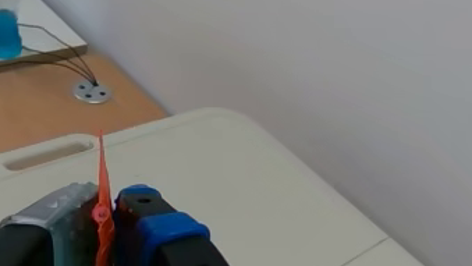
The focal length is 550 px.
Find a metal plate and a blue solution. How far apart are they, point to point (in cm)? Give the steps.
Metal plate: pixel (89, 92), depth ≈ 107.1 cm
Blue solution: pixel (3, 39), depth ≈ 107.3 cm
Gap across the image ≈ 20.1 cm
Depth gap = 107.3 - 107.1 = 0.2 cm
Distance = sqrt(gap across the image^2 + depth gap^2) = sqrt(20.1^2 + 0.2^2) = 20.1 cm
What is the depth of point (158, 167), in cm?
61.4
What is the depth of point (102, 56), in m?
1.176
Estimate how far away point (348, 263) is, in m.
0.565
